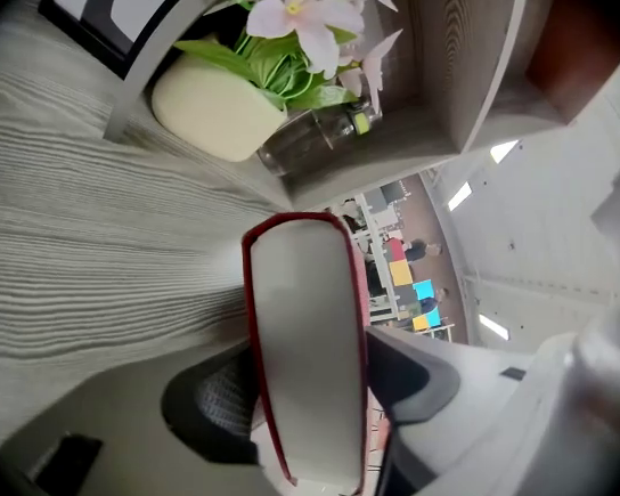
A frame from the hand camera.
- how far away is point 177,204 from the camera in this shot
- The depth at point 177,204 is 9.9 centimeters.
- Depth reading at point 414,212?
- Point 414,212 appears at a camera distance of 415.2 centimeters.
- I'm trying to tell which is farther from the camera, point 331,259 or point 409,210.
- In this photo, of point 331,259 and point 409,210, the more distant one is point 409,210.
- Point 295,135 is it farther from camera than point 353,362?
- yes
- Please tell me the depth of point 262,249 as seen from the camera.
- Point 262,249 sits 7.8 centimeters from the camera.
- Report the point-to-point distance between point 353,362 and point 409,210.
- Point 409,210 lies at a distance from point 353,362 of about 499.6 centimeters.
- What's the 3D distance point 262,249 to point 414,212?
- The real-world distance between point 262,249 and point 414,212 is approximately 502.8 centimeters.
